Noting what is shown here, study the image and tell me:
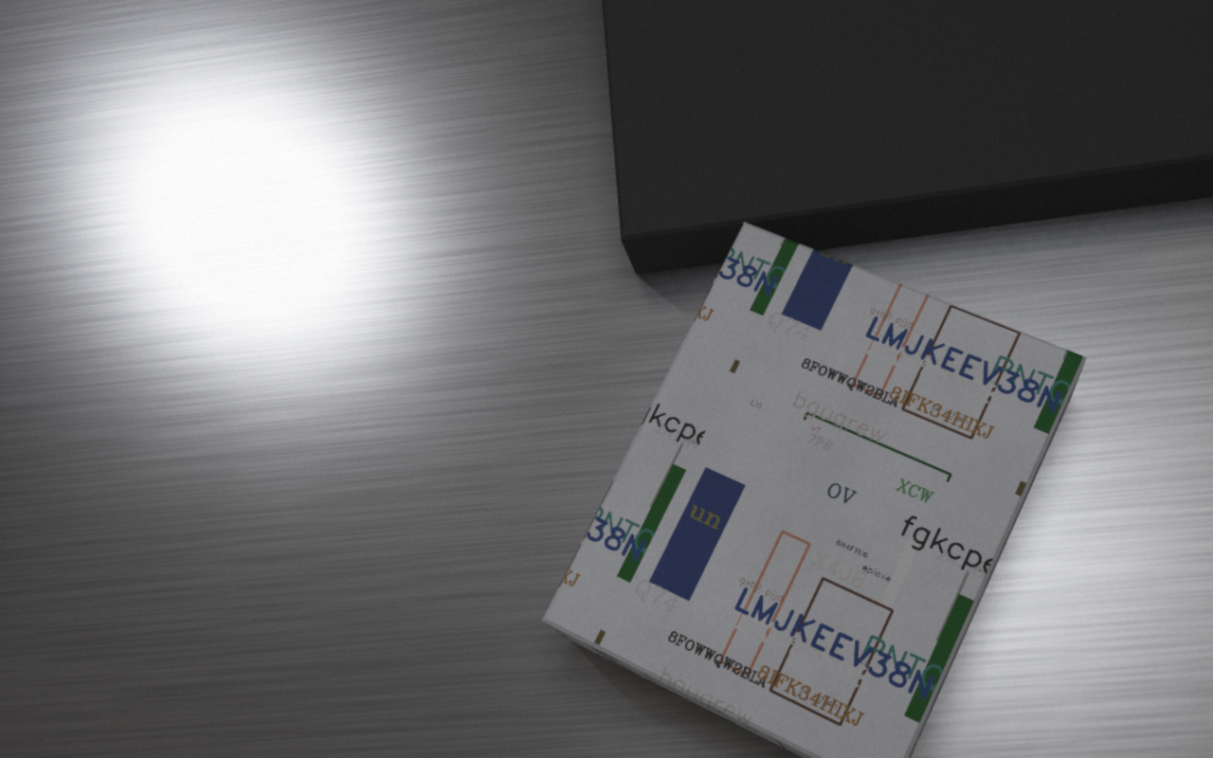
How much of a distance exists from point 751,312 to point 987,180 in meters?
0.060

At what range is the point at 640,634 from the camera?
0.301 metres

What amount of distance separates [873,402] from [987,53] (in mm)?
87

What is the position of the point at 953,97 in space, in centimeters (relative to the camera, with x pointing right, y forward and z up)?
(7.7, 33.2, 6.2)

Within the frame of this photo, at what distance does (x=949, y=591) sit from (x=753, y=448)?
4.8cm

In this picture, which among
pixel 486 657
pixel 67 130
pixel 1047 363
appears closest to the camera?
pixel 1047 363

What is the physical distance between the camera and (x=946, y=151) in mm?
328

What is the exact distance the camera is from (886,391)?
1.008 feet

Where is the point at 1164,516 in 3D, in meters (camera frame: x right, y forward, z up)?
(0.119, 0.319, -0.029)

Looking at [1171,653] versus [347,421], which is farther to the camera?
[347,421]

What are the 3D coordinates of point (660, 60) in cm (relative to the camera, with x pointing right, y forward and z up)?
(1.2, 34.8, 7.4)

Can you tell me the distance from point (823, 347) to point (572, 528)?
7.3 cm

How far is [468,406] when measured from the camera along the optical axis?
0.355m

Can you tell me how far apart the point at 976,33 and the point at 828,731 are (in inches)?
6.20

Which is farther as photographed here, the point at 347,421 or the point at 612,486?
the point at 347,421

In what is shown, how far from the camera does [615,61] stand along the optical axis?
1.148ft

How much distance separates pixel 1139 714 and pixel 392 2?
25.0 centimetres

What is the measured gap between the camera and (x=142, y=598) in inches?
13.99

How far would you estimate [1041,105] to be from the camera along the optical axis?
32.7 centimetres

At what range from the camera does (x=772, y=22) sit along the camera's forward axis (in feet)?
1.133

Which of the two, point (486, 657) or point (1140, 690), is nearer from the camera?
point (1140, 690)

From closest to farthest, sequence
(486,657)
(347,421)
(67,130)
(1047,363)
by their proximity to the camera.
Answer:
1. (1047,363)
2. (486,657)
3. (347,421)
4. (67,130)

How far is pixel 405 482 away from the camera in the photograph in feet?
1.155
